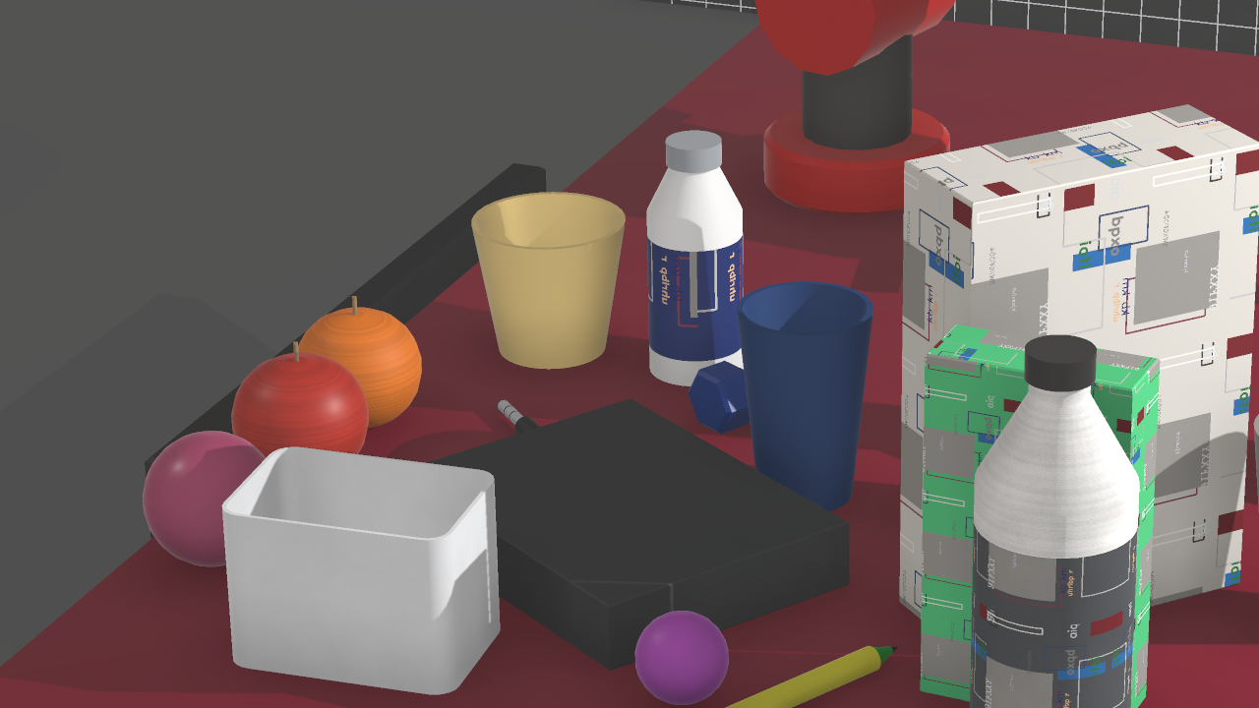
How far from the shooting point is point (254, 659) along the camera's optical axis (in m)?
1.718

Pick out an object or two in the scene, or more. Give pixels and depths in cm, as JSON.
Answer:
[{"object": "ball", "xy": [682, 657], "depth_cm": 165.6}, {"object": "bottle", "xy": [1054, 546], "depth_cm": 154.4}]

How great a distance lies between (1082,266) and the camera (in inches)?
65.56

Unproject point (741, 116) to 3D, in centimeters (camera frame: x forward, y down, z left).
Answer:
(238.6, -15.4, -7.2)

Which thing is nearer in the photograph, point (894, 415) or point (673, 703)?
point (673, 703)

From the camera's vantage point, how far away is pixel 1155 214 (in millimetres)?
1673

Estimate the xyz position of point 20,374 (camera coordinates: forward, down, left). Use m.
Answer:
(4.159, 0.023, 0.688)

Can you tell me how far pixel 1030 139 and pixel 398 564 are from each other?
349 mm

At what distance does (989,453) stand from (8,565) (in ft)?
7.542

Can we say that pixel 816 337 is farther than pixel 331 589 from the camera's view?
Yes

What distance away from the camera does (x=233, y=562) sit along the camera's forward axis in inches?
66.95

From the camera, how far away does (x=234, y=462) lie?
70.34 inches

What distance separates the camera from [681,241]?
1.968 m

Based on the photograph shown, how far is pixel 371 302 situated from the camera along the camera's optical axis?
327.9 cm

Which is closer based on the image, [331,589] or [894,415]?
[331,589]

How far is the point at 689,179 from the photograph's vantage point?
6.447 feet

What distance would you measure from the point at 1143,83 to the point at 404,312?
1061mm

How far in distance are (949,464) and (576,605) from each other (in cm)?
20.0
